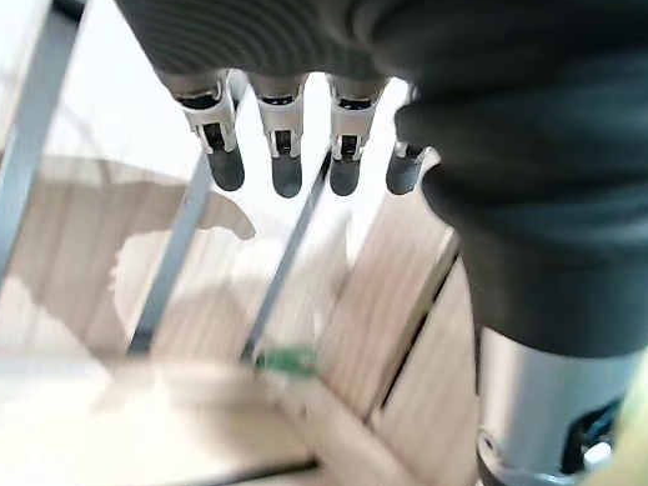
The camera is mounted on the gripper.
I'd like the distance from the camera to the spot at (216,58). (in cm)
8.0 cm
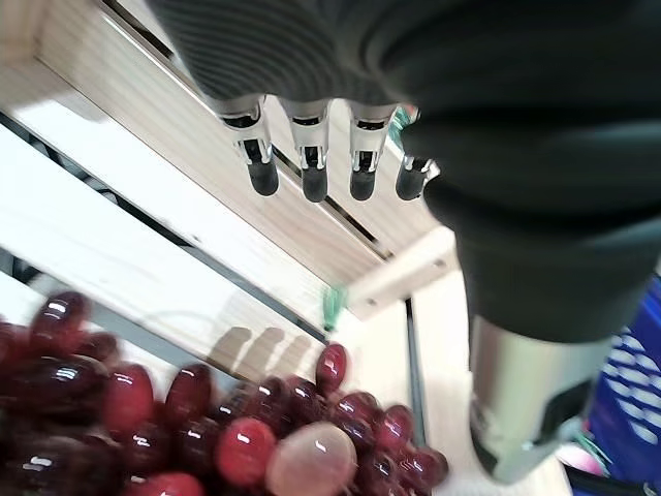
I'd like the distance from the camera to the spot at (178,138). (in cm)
25.6 cm
